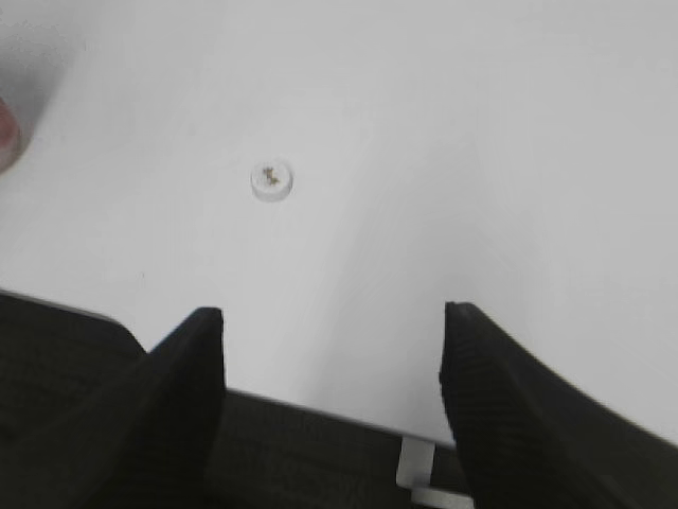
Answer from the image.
<question>In this picture, how far from the camera is point (49, 250)?</question>
<answer>36.4 centimetres</answer>
<question>i need the depth for point (40, 51)</question>
<answer>43.0 centimetres</answer>
<question>Camera-to-point (213, 488) range?</question>
<answer>102.2 centimetres</answer>
<question>Give me the depth of point (293, 488).</question>
<answer>102.8 centimetres</answer>
<question>I'd like to know the distance between point (499, 179) and point (661, 345).</question>
<answer>16.0 centimetres</answer>
<question>How far off is point (164, 130) from whoever took this picture?</question>
<answer>40.7 centimetres</answer>
<question>Tell me the distance from the viewpoint to point (499, 179).</question>
<answer>40.5 centimetres</answer>
<question>Estimate the distance from the camera to point (661, 345).</question>
<answer>36.0 centimetres</answer>
